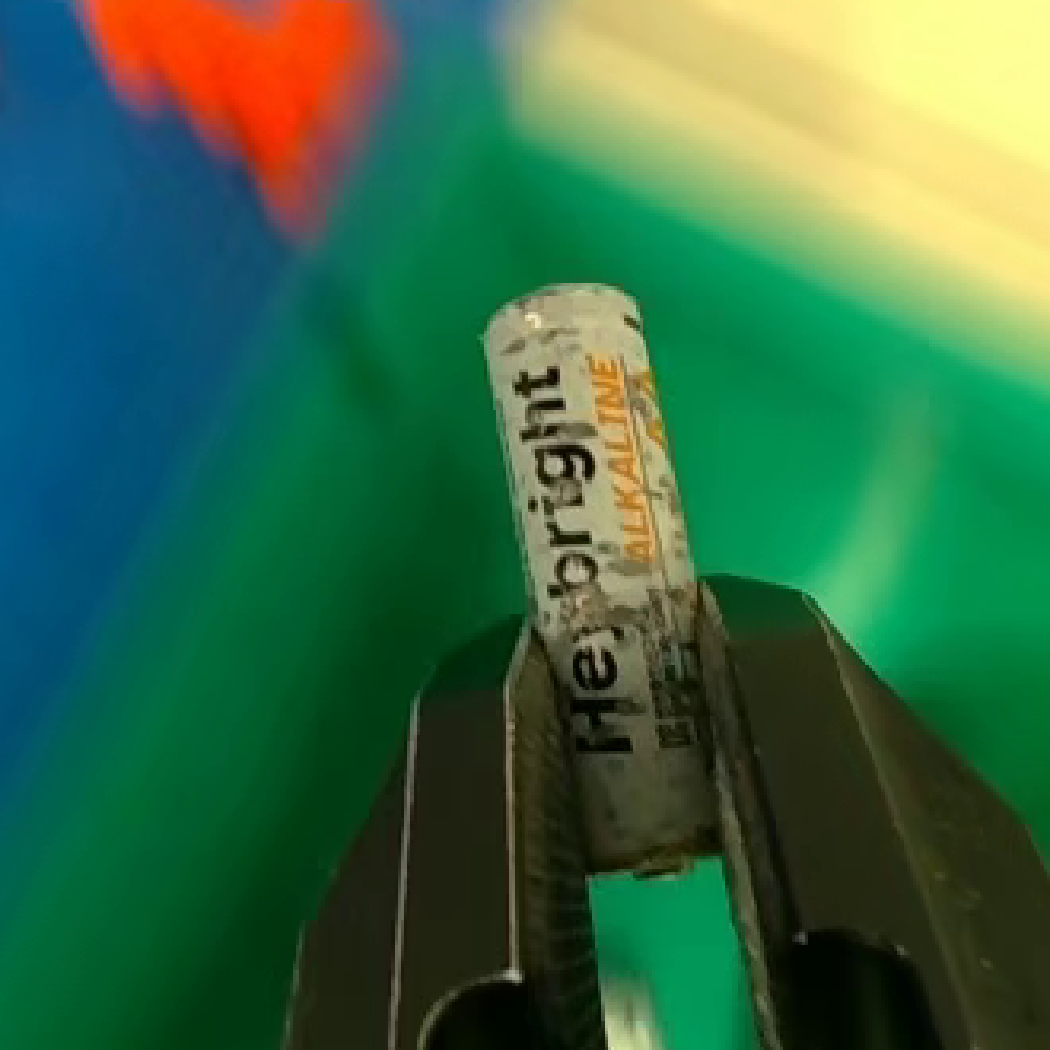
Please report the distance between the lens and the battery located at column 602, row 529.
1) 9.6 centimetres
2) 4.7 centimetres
1

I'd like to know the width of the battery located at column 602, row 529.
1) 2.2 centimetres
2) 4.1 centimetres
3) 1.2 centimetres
3

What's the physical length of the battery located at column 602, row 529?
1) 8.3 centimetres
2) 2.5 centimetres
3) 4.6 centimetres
3

